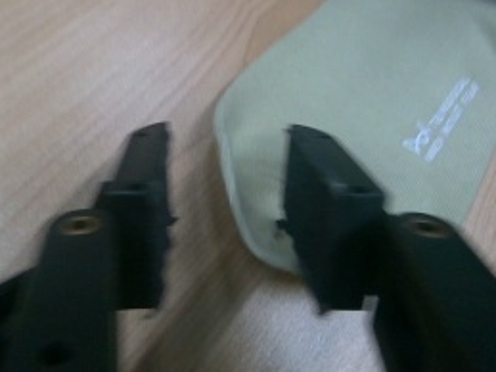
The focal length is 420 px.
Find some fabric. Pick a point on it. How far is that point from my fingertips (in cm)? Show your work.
Where the fingertips would meet: pixel (225, 173), depth: about 11.4 cm
Fabric: pixel (403, 68), depth: about 14.9 cm
Forward = object depth - fingertip depth = 14.9 - 11.4 = 3.5 cm
Right of the fingertips: about 6.7 cm
Down from the fingertips: about -3.6 cm
Total distance = sqrt(forward^2 + right^2 + down^2) = sqrt(3.5^2 + 6.7^2 + (-3.6)^2) = 8.4 cm
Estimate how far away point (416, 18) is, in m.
0.162
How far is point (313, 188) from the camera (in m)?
0.081
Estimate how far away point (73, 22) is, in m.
0.141
